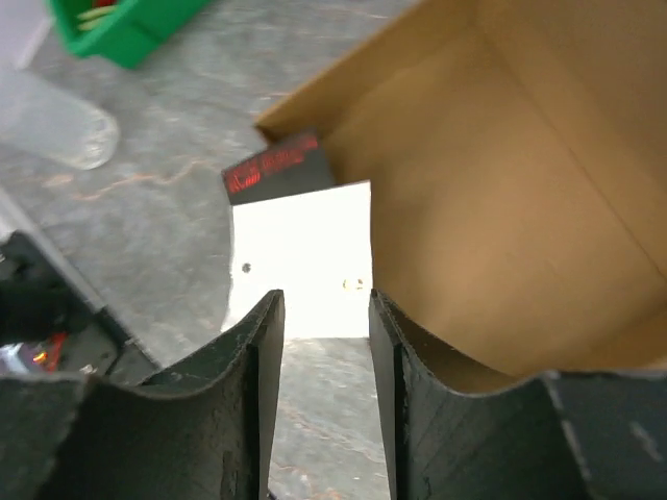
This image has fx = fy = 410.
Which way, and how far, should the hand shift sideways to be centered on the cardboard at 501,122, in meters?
right by 0.132 meters
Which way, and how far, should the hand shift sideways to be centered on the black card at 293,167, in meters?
left by 0.022 meters
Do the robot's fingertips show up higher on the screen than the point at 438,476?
yes
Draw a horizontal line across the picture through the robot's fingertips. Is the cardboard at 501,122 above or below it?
above
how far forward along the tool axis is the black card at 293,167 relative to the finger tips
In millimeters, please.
around 143 millimeters
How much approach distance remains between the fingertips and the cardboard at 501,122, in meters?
around 0.185 meters
